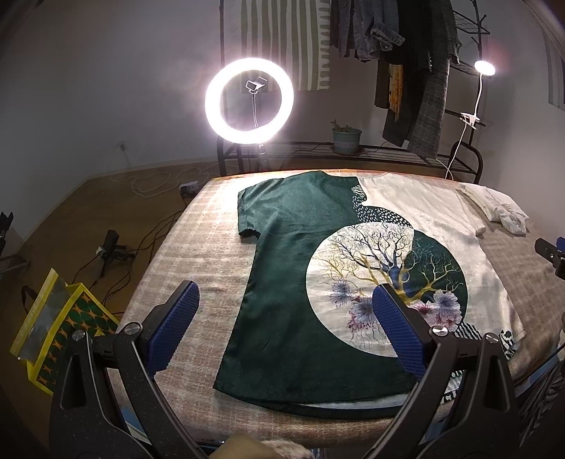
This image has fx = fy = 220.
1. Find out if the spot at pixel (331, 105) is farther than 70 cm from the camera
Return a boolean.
True
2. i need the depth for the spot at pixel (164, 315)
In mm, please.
Roughly 74 mm.
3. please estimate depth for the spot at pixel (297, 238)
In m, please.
That's 0.383 m.
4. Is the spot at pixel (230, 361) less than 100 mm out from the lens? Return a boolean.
False
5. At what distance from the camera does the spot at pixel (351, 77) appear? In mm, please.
That's 1145 mm.
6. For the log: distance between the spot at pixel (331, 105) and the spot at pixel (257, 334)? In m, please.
Roughly 1.465 m in a straight line.
